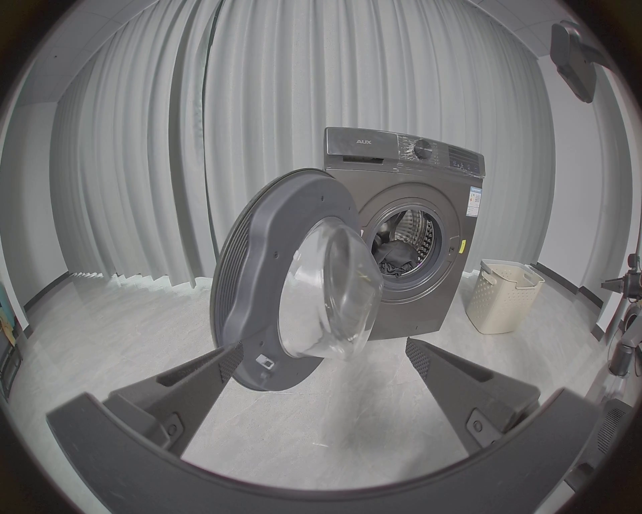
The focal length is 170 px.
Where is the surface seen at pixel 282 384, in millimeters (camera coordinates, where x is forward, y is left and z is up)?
(266, 69, -230)

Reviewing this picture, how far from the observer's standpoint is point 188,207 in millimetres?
971

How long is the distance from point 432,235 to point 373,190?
0.33m

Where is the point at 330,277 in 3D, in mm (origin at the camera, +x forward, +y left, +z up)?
(256, -16, -31)

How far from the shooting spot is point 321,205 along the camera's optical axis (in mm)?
276

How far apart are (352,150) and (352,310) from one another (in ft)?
1.39

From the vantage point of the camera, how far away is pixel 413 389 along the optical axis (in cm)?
51.6

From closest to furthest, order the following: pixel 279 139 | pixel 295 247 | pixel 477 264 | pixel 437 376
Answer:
pixel 437 376
pixel 295 247
pixel 279 139
pixel 477 264

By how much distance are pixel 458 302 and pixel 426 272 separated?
66.0 cm

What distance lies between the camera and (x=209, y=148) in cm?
83.3

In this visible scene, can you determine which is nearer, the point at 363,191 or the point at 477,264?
the point at 363,191

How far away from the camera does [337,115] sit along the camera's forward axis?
829mm

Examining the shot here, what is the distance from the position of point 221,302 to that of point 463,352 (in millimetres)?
1004

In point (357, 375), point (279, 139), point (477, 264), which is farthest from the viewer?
point (477, 264)

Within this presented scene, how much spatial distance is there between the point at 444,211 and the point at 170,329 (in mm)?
1435

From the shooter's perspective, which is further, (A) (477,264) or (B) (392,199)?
(A) (477,264)

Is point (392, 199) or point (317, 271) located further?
point (392, 199)

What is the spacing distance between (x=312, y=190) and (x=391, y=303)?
0.59 m

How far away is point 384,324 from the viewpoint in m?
0.71

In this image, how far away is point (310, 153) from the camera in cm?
92.2

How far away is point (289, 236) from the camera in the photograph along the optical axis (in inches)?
8.73

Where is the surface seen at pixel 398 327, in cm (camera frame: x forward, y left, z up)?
(72.1, -35.8, -32.5)

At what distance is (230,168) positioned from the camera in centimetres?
93.3
